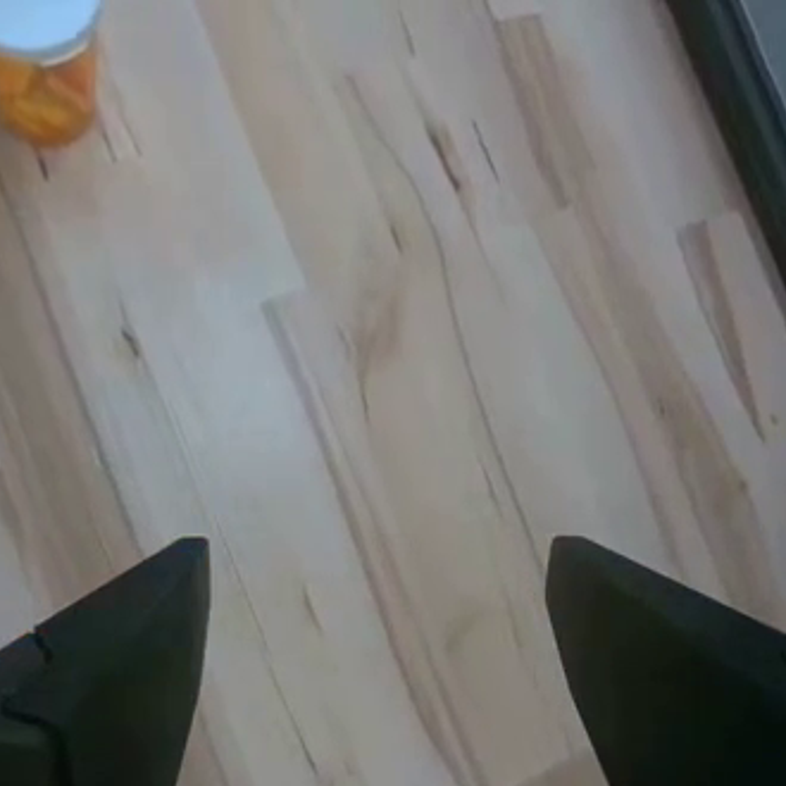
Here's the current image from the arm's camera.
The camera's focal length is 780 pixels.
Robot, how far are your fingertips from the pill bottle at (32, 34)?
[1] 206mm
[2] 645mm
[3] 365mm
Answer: [1]
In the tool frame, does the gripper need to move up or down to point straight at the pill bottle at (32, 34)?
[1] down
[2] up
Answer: [2]
